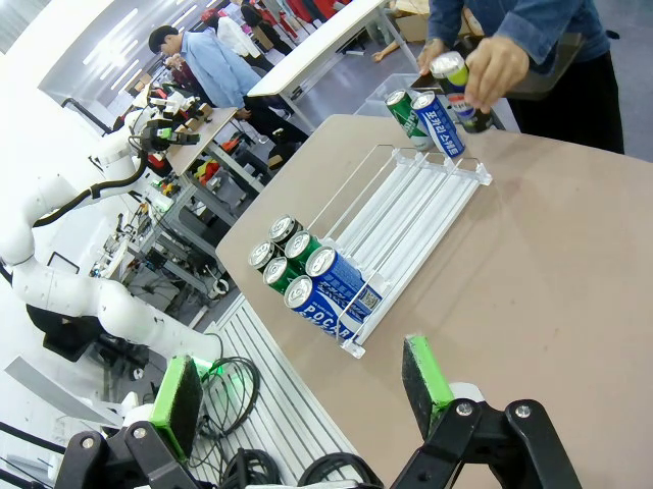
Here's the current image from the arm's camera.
Operator: Before I pick it up, is the blue can at (339, 279) wider than 1 in?
Robot: yes
Operator: I'm trying to figure out if the rack or the blue can at (339, 279) is closer to the camera. Which?
Robot: the blue can
Operator: What's the length of the vector from the blue can at (339, 279) to the rack at (398, 218)? A rough figure will do.
Robot: 9 in
